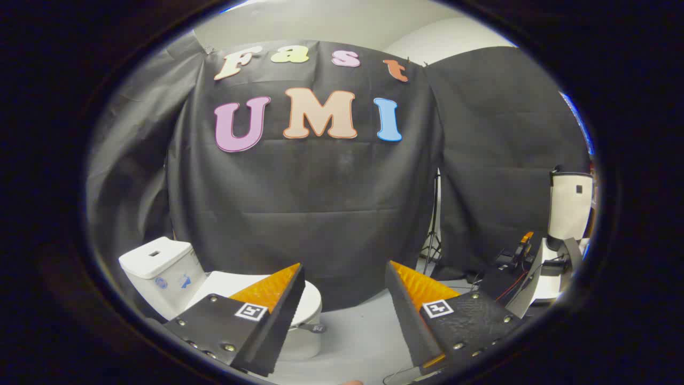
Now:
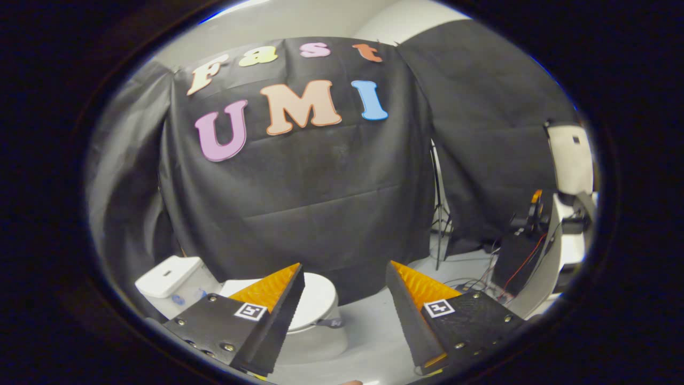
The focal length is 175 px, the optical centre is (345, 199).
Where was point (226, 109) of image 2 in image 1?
[249, 102]
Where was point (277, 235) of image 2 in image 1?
[271, 235]
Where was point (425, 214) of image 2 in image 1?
[417, 239]
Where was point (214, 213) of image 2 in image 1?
[213, 203]
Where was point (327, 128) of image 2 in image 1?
[342, 141]
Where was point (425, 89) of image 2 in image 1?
[443, 116]
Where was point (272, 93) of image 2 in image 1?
[296, 96]
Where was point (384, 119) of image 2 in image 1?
[397, 141]
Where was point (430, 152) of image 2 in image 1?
[435, 180]
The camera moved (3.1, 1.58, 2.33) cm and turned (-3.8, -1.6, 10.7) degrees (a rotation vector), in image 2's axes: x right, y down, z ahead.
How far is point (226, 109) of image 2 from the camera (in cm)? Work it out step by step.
Match in image 1: (249, 102)
Lens distortion: too large to triangulate
Estimated depth ≈ 64.7 cm
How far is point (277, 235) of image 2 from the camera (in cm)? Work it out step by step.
Match in image 1: (271, 235)
Lens distortion: too large to triangulate
Estimated depth ≈ 82.5 cm
